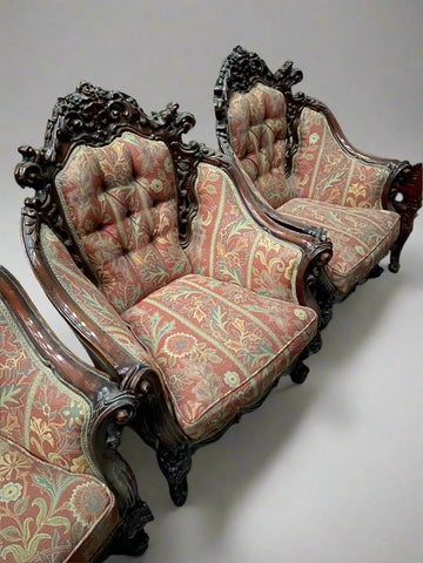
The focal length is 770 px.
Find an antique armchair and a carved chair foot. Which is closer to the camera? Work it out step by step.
Antique armchair: at (167, 270), depth ≈ 266.1 cm
Carved chair foot: at (175, 470), depth ≈ 225.7 cm
Comparison: 225.7 < 266.1
Closer: carved chair foot
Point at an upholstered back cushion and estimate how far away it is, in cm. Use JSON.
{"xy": [125, 215], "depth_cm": 256.4}
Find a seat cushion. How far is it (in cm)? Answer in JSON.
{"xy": [219, 345], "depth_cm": 232.2}
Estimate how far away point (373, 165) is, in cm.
324.0
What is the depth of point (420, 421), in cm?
259.6
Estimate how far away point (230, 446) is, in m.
2.56
